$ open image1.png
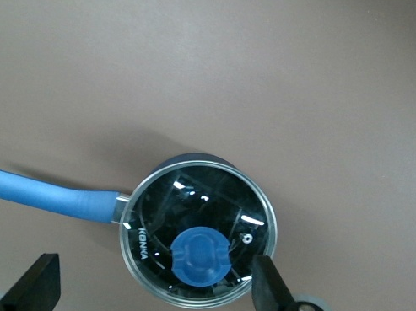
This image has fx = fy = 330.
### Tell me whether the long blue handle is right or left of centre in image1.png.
Left.

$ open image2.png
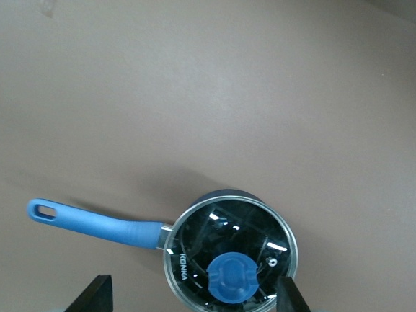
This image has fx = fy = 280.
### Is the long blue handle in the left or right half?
Left.

